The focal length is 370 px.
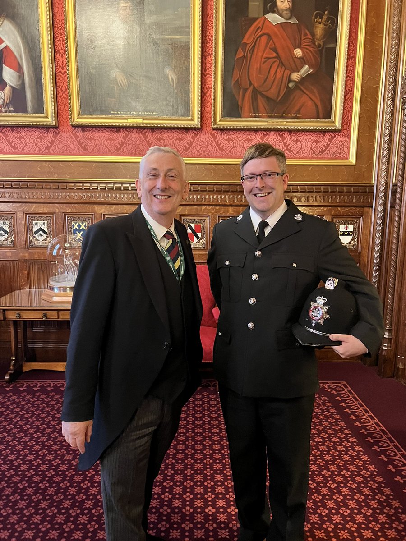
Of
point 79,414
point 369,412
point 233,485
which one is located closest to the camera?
point 79,414

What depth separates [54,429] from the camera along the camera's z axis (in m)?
3.37

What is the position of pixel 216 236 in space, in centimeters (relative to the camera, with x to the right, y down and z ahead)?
(8, -20, 210)

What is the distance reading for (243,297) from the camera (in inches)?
73.7

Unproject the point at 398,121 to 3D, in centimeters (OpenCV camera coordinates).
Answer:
(237, -180, 446)

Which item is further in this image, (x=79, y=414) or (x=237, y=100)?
(x=237, y=100)

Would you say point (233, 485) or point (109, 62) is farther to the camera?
point (109, 62)

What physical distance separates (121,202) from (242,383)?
3538mm

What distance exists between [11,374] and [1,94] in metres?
3.42

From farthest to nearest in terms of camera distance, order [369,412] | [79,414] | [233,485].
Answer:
[369,412]
[233,485]
[79,414]

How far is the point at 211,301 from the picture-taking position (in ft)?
14.3

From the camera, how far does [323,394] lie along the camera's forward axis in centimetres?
409

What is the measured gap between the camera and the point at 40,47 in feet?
14.8

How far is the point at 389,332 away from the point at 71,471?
12.7ft

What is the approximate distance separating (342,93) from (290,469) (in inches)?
176

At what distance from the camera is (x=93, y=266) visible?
5.03 ft

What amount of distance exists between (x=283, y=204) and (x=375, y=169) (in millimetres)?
3515

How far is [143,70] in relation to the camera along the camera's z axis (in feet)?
14.9

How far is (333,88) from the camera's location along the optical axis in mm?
4656

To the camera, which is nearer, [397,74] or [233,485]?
[233,485]

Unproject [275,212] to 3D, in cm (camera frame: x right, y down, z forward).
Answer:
(37, -30, 188)

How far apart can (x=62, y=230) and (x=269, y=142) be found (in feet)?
9.61

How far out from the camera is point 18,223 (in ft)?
15.8
